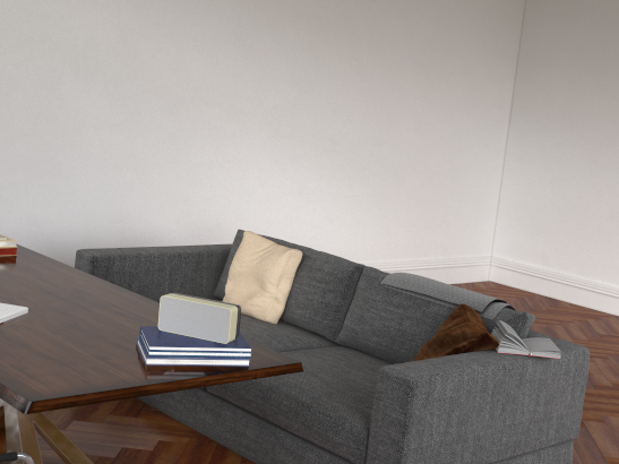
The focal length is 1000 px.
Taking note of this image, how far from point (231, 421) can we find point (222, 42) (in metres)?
3.42

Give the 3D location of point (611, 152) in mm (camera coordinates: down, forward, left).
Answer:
(-703, 8693, -2656)

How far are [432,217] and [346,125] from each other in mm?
1413

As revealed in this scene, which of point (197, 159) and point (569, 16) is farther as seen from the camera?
point (569, 16)

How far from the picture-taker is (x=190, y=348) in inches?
132

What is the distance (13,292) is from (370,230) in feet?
15.7

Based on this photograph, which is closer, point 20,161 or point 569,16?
point 20,161

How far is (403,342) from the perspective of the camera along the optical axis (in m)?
4.95

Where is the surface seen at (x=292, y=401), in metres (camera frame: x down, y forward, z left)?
(0.73, 4.35, 0.07)

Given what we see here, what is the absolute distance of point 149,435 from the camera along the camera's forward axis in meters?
4.76

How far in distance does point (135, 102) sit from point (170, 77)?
1.05ft

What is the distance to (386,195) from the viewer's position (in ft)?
28.2

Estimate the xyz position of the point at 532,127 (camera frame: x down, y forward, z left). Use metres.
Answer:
(-0.98, 9.33, -2.09)

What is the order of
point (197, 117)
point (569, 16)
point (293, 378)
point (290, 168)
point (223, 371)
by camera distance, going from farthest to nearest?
1. point (569, 16)
2. point (290, 168)
3. point (197, 117)
4. point (293, 378)
5. point (223, 371)

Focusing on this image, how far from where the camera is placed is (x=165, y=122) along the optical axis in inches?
277

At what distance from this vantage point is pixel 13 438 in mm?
3870

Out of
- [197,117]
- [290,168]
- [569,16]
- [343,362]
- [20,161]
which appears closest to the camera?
[343,362]

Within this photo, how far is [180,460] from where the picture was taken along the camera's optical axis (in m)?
4.48

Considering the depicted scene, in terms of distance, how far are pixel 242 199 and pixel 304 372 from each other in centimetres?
314

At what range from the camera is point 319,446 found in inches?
168

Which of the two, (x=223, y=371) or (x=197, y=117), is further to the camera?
(x=197, y=117)

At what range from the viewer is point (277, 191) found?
7814mm

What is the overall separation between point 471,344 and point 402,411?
634 mm
